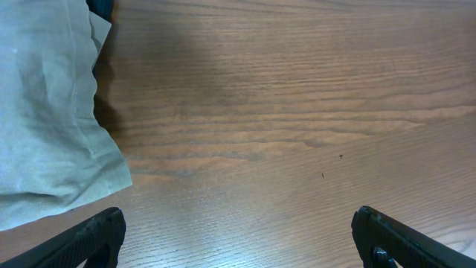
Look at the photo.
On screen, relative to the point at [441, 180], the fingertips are lower.
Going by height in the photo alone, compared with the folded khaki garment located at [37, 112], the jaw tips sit lower.
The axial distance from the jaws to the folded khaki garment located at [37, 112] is 0.089 m.
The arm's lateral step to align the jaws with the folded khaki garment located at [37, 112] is 0.144 m left.
